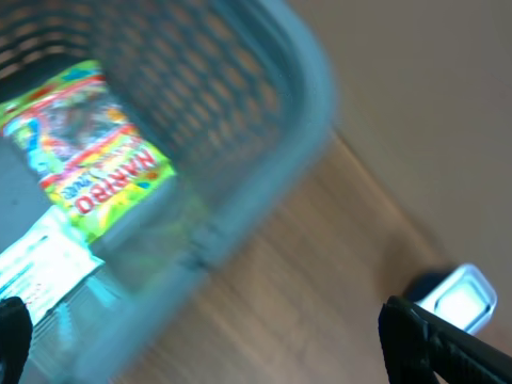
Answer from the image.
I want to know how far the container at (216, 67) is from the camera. 29.9 centimeters from the camera.
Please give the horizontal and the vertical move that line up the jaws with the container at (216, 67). Move 0.6 centimeters right and 3.8 centimeters up.
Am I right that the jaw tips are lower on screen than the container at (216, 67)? Yes.
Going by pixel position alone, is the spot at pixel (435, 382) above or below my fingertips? In the image, the spot at pixel (435, 382) is below the fingertips.
